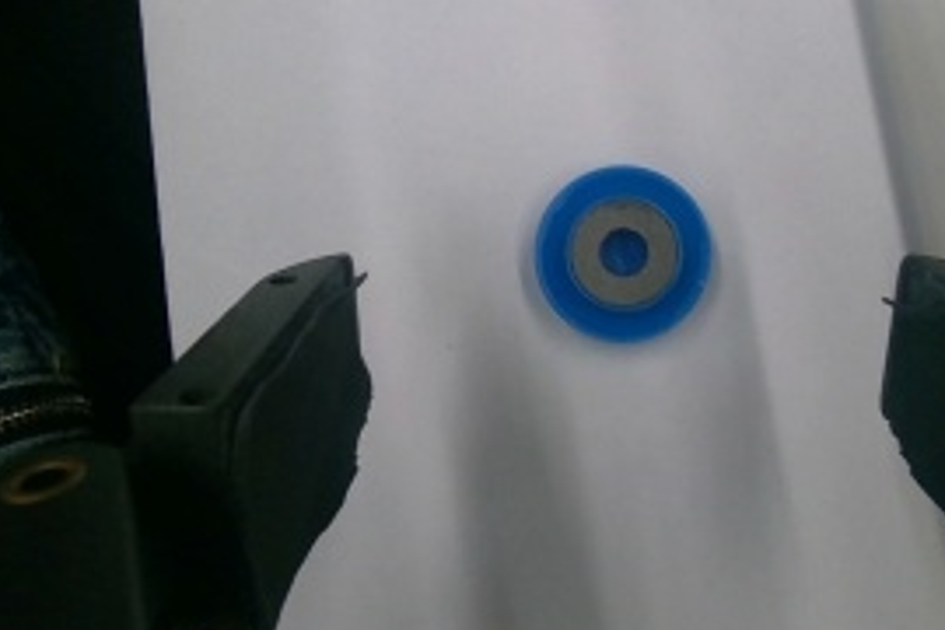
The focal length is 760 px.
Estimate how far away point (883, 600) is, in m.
0.128
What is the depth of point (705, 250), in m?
0.126
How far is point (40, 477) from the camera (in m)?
0.061
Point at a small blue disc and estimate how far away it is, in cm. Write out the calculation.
Position in the image: (624, 236)
Edges: (623, 166), (623, 341)
Size in the image = 341 - 166 = 175 px
Real size ≈ 2.9 cm
Distance = focal length · real size / size in the image = 760 · 2.9 / 175 = 12.6 cm
